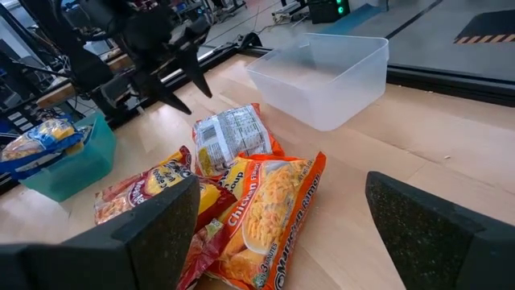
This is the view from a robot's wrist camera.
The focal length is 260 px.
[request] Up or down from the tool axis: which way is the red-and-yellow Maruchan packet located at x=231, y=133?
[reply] down
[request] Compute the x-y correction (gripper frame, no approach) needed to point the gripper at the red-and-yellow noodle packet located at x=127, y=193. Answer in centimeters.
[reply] 14.1 cm to the left and 8.5 cm down
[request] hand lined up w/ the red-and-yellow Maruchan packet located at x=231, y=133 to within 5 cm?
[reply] nope
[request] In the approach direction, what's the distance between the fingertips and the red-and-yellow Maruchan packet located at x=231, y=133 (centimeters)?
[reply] 22.5 cm
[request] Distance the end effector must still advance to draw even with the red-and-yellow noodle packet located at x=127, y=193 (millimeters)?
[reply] 134 mm
